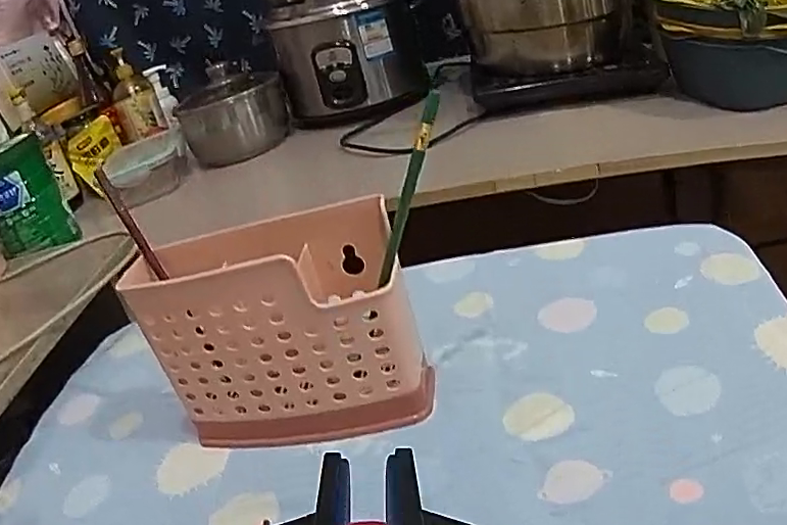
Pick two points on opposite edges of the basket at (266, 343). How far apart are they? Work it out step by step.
Real size ≈ 15.9 cm
Opposite edges: (248, 225), (303, 442)
Size in the image = sqrt((303 - 248)^2 + (442 - 225)^2) = 224 px
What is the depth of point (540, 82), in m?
0.80
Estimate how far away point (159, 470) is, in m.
0.46
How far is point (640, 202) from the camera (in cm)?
75.3
